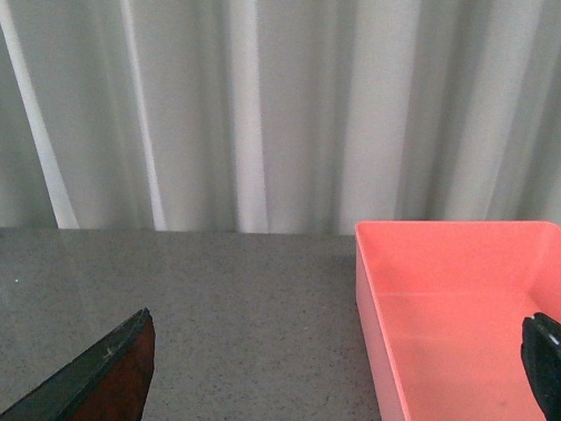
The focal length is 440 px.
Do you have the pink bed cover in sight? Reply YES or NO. NO.
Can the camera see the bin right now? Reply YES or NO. YES.
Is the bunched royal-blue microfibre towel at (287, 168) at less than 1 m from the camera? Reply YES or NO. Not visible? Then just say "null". null
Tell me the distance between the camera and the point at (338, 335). 0.505 m.
